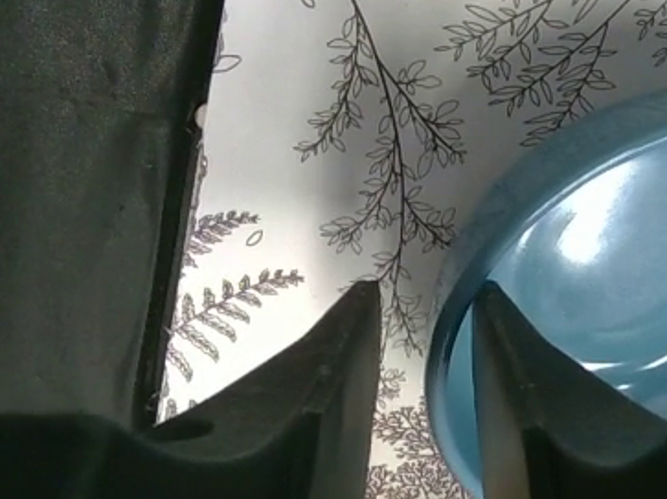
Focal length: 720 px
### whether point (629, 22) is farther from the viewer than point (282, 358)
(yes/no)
Yes

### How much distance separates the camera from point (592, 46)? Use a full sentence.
The distance between the lens and point (592, 46) is 15.2 centimetres.

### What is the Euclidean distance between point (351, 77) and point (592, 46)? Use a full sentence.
Point (592, 46) lies at a distance from point (351, 77) of about 5.4 centimetres.

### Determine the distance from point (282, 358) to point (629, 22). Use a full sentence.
Measured in 3D, the distance from point (282, 358) to point (629, 22) is 10.8 centimetres.

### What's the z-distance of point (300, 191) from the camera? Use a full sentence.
The depth of point (300, 191) is 17.0 centimetres.

